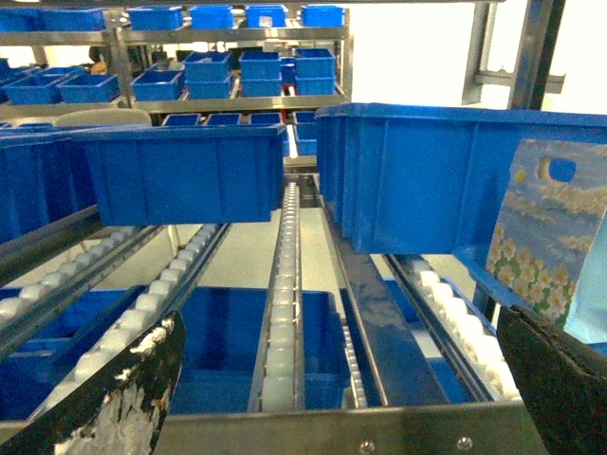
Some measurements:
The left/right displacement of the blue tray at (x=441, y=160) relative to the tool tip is 13 centimeters right.
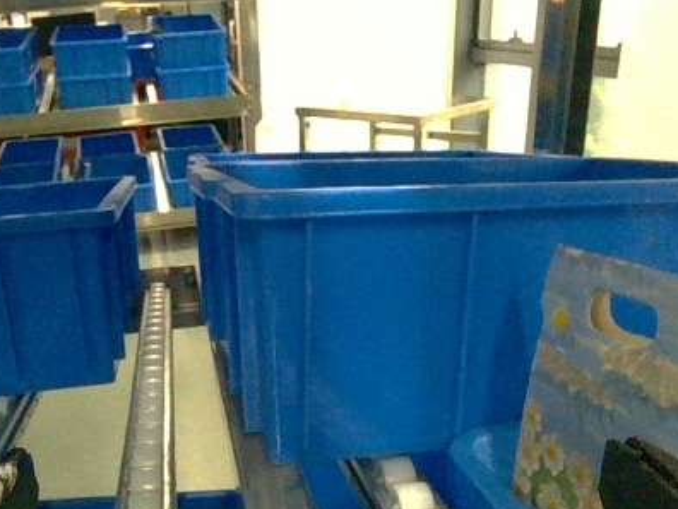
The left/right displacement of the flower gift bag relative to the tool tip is 15 centimeters right.
